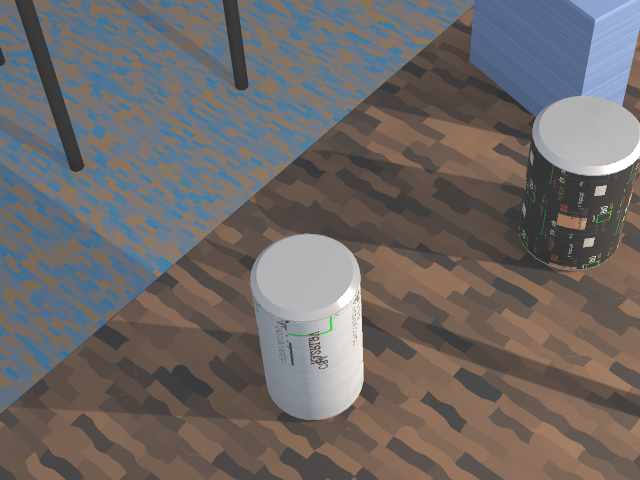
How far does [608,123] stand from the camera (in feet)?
2.43

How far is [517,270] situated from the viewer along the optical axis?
31.63 inches

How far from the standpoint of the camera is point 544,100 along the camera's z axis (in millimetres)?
876

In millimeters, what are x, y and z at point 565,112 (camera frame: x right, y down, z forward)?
(167, -86, 748)

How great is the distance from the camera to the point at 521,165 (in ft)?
2.85

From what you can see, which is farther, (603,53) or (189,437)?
(603,53)

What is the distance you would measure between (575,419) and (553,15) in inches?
11.70

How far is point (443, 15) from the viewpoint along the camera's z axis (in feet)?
7.85

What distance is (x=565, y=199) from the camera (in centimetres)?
74.1

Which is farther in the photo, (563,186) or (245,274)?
(245,274)

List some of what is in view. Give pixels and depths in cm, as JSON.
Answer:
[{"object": "can", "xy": [309, 324], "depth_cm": 64.3}]

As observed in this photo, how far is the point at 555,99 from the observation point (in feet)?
2.83

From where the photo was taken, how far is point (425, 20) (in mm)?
2384

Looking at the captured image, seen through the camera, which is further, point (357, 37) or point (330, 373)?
point (357, 37)

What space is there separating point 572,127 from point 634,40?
130 mm

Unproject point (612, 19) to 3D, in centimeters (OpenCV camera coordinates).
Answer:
(20.9, -15.7, 78.7)

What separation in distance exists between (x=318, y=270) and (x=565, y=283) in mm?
224

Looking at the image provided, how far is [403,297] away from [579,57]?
220mm
